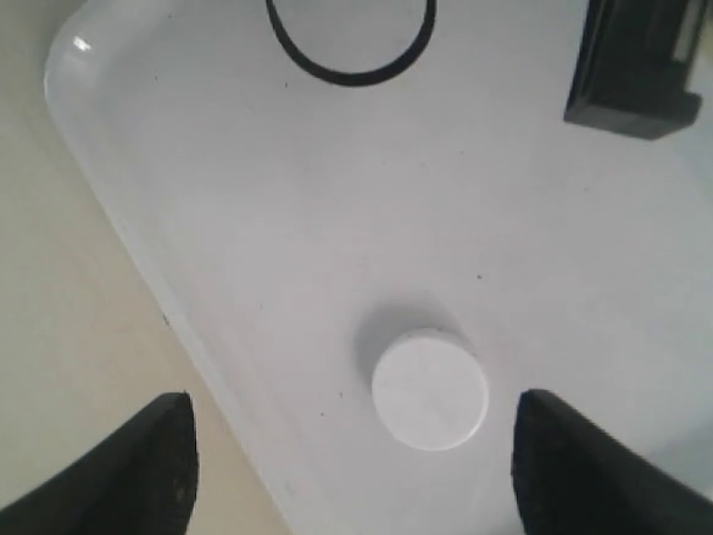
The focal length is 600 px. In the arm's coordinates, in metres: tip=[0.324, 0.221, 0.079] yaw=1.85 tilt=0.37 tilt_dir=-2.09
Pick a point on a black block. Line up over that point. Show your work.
Black block: at (633, 73)
Spot straight below the gripper: (423, 338)
Error right in the picture ≈ 0.047 m
Error up in the picture ≈ 0.071 m
Picture right, in the arm's axes = (cos(yaw), sin(yaw)) = (cos(1.85), sin(1.85)) = (-0.276, 0.961)
Picture up, in the arm's axes = (-sin(yaw), cos(yaw)) = (-0.961, -0.276)
Move = error right × picture right + error up × picture up = 0.047 × (-0.276, 0.961) + 0.071 × (-0.961, -0.276) = (-0.081, 0.026) m
Goal = tip + move = (0.324, 0.221) + (-0.081, 0.026) = (0.243, 0.247) m
Distance to move = √((-0.081)² + 0.026²) = 0.085 m
Lined up before the move (within 0.02 m)? 0.085 ≥ 0.02, so no
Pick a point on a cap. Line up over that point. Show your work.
Cap: at (432, 389)
Spot straight below the gripper: (423, 338)
Error right in the picture ≈ 0.004 m
Error up in the picture ≈ -0.018 m
Picture right, in the arm's axes = (cos(yaw), sin(yaw)) = (cos(1.85), sin(1.85)) = (-0.276, 0.961)
Picture up, in the arm's axes = (-sin(yaw), cos(yaw)) = (-0.961, -0.276)
Move = error right × picture right + error up × picture up = 0.004 × (-0.276, 0.961) + (-0.018) × (-0.961, -0.276) = (0.016, 0.009) m
Goal = tip + move = (0.324, 0.221) + (0.016, 0.009) = (0.340, 0.230) m
Distance to move = √(0.016² + 0.009²) = 0.018 m
Lined up before the move (within 0.02 m)? 0.018 < 0.02, so yes
